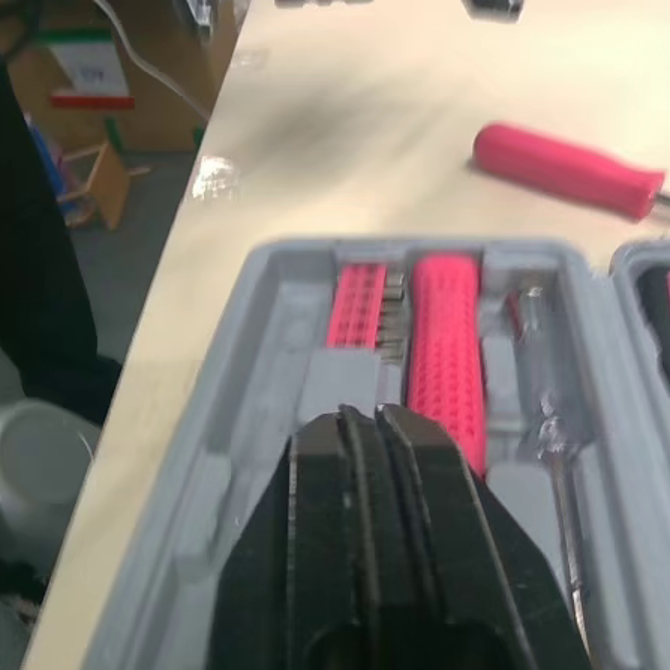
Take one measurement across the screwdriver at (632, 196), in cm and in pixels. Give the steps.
Physical size: about 2.1 cm
Edges: (626, 216), (641, 169)
Size in the image = sqrt((641 - 626)^2 + (216 - 169)^2) = 49 px
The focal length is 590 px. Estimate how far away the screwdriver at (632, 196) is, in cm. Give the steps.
Depth = focal length * physical size / size in the image = 590 * 2.1 / 49 = 25.3 cm
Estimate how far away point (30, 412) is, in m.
0.34
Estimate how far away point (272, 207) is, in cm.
28.4
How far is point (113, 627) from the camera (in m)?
0.12
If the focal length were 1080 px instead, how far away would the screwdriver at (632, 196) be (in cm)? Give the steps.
Depth = focal length * physical size / size in the image = 1080 * 2.1 / 49 = 46.3 cm
